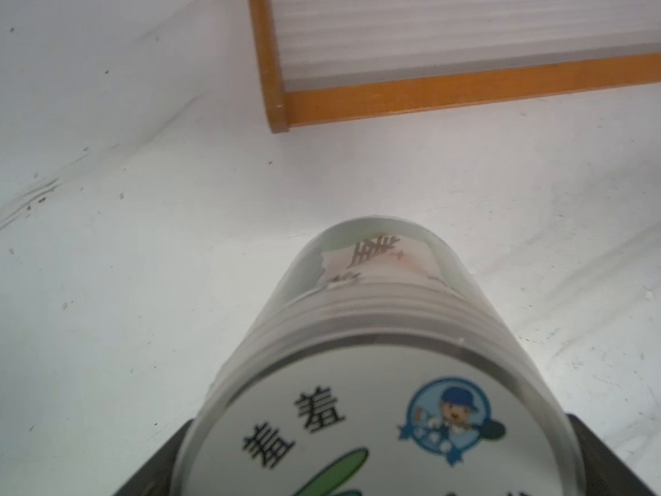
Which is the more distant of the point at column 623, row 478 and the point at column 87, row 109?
The point at column 87, row 109
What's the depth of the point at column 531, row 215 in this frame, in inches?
Approx. 10.8 in
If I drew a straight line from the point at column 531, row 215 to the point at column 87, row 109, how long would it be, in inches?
Approx. 12.2 in
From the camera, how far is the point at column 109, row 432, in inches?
Approx. 11.0 in
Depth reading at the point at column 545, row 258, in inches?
Approx. 11.0 in
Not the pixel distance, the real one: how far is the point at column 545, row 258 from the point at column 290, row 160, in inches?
Approx. 8.0 in
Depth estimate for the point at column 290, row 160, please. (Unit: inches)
Approx. 10.3 in
